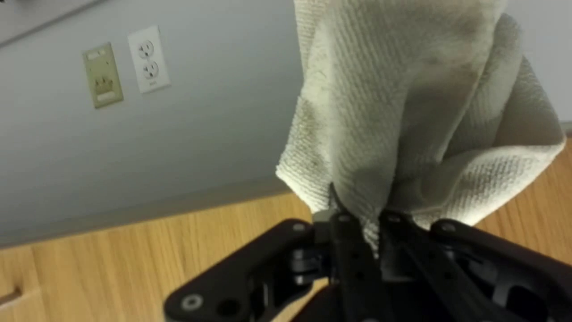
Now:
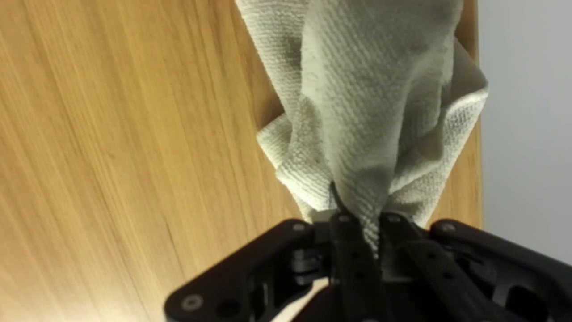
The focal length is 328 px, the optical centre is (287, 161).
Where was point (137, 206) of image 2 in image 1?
out of view
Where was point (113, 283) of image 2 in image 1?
out of view
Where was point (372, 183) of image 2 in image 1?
moved
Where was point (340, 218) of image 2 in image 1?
on the gripper
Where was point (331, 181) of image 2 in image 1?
moved
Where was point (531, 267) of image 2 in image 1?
on the gripper
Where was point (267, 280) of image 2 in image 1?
on the gripper
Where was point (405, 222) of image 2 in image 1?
on the gripper
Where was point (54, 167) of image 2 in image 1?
out of view
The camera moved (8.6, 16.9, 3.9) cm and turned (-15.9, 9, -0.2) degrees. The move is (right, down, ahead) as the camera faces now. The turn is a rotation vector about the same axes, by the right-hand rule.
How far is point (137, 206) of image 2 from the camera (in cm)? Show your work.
Same point in image 1: out of view, so can't triangulate
Depth by eye ≈ 23.6 cm
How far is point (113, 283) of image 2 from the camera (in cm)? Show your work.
Same point in image 1: out of view, so can't triangulate
Depth by eye ≈ 26.5 cm
